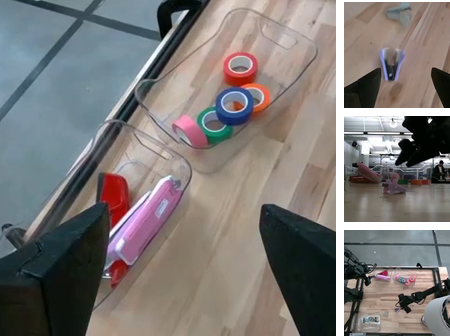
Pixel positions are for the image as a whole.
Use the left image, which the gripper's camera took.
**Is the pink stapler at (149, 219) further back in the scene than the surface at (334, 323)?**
yes

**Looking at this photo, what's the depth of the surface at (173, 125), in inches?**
Looks like 19.7 inches.

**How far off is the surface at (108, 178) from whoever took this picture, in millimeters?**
474 millimeters or so.

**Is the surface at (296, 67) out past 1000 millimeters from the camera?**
no

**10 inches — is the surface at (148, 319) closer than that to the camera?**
no

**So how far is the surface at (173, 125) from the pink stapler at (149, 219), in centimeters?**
I'd say 17.7 centimeters.

